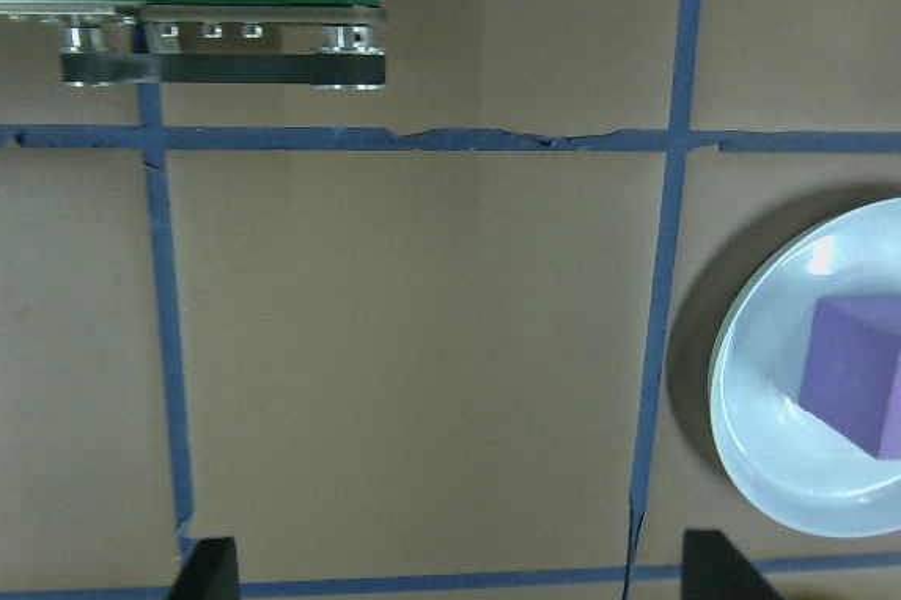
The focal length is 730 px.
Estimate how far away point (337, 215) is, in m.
0.338
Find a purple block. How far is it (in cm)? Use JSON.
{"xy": [849, 388], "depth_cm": 34.7}
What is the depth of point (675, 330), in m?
0.368
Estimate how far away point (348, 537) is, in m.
0.388
